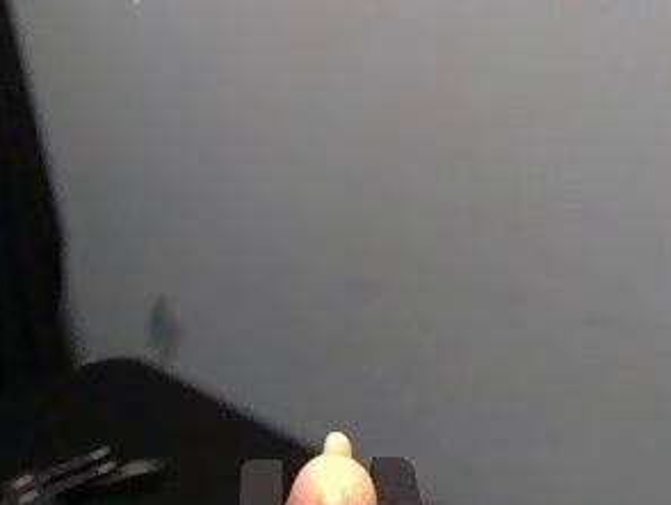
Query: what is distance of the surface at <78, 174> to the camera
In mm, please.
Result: It's about 938 mm away.
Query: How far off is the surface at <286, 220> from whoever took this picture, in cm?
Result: Somewhere near 68.9 cm.
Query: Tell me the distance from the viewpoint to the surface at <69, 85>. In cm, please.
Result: Looks like 90.1 cm.
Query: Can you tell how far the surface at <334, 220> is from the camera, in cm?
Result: 64.6 cm or so.
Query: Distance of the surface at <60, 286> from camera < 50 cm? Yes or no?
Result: No.
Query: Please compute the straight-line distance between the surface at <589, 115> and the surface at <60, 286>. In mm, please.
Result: About 740 mm apart.
